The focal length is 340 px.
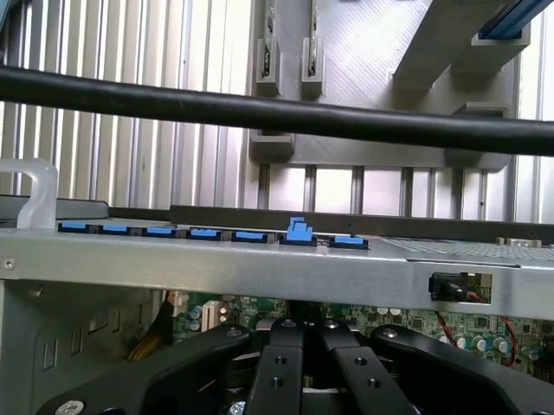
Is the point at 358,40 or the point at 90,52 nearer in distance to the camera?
the point at 358,40

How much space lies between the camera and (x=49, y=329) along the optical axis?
162 millimetres

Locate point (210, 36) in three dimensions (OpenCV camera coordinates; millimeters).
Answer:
(-58, -156, 302)

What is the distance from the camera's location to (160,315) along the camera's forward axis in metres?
0.228

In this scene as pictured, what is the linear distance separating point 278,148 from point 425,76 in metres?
0.123

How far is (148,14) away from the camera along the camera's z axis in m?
0.311

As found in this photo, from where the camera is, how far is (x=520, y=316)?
4.28 inches

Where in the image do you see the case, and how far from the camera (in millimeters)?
[260,268], 119 millimeters

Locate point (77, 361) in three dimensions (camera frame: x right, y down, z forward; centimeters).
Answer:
(-10.8, 8.2, 18.3)

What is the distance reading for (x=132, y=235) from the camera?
14.3cm

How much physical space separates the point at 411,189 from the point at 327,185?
6.9 cm

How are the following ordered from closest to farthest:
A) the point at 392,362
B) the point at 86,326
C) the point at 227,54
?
the point at 392,362, the point at 86,326, the point at 227,54

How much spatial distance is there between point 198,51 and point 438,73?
0.201 m

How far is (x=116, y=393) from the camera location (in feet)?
0.243

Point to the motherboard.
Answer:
(485,332)

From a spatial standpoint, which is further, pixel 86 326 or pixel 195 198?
pixel 195 198

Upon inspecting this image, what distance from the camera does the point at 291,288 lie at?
118 millimetres

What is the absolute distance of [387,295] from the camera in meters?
0.114

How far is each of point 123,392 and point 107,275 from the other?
0.200 feet
